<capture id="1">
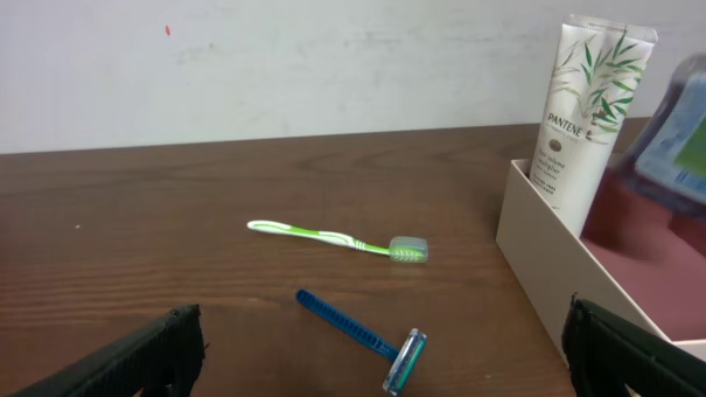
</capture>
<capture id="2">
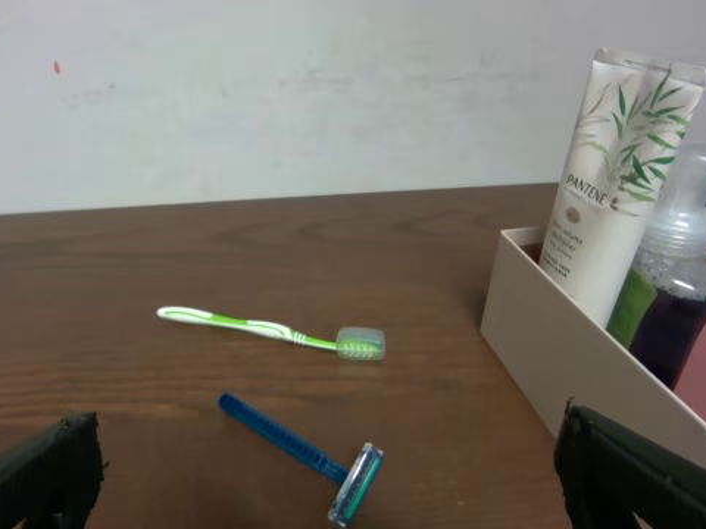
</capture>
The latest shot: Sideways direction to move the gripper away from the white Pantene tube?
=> left
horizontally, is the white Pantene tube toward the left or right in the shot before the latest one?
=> right
